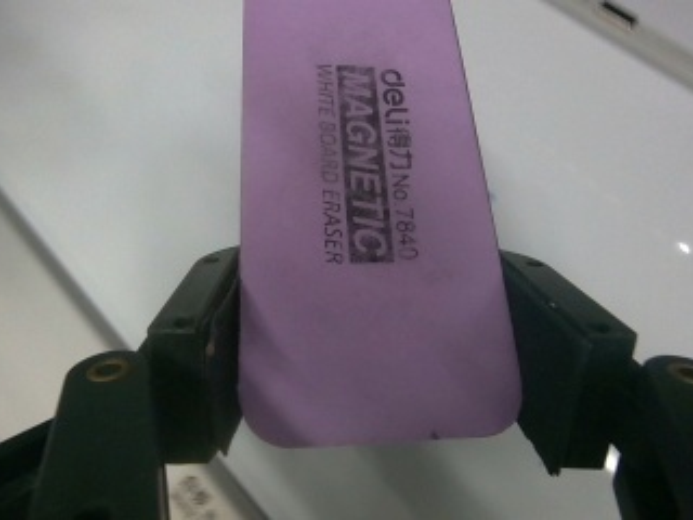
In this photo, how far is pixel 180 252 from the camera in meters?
0.165

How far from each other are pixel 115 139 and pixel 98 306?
0.228 ft

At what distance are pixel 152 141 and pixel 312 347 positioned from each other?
0.472 feet

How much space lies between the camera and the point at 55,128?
0.183 metres

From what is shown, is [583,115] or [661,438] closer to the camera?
[661,438]

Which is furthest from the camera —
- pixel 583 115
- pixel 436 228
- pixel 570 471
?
pixel 583 115

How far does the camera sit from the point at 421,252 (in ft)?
0.261

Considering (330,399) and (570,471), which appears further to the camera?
(570,471)

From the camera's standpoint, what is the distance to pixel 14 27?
205 millimetres

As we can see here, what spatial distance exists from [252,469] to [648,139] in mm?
193

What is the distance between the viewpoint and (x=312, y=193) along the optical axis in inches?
3.22

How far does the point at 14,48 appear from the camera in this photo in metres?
0.200

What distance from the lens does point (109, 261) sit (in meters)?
0.163

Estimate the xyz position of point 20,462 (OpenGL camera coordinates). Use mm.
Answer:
(-42, -26, -58)

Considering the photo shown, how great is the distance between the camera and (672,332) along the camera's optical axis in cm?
16.4

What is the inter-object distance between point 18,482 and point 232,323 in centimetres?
3.5

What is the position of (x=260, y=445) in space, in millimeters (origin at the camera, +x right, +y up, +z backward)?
(-26, -57, -142)
